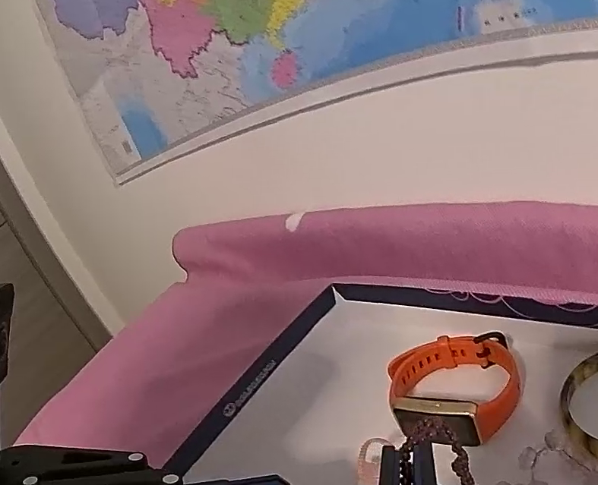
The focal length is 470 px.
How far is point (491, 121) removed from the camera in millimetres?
272

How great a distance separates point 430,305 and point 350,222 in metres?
0.141

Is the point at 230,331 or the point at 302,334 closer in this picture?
the point at 302,334

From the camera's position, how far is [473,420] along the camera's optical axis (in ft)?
0.579

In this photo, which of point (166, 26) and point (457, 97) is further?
point (166, 26)

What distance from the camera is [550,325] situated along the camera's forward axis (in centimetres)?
20.6

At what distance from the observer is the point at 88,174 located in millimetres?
863

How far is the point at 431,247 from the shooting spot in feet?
1.078

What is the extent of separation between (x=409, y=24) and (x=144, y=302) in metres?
0.981

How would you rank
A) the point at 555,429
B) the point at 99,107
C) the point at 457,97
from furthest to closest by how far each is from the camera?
the point at 99,107, the point at 457,97, the point at 555,429

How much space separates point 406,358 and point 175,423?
18.7cm

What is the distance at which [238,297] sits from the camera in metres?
0.442

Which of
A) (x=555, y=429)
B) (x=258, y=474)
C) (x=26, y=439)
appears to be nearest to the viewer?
(x=555, y=429)

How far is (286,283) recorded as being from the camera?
0.399 m

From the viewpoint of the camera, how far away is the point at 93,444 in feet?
1.171

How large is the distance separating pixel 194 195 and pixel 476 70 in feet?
1.363

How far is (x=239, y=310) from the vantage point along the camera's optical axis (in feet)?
1.378

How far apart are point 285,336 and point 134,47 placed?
0.410 meters

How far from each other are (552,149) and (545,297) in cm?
10.0

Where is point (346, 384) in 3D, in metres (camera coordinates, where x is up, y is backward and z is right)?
(-0.083, -0.264, 0.027)

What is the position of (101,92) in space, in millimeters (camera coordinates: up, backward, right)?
(232, -626, -298)

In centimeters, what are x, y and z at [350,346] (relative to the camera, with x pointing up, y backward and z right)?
(-6.7, -29.5, 3.3)

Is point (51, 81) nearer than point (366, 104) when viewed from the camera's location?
No
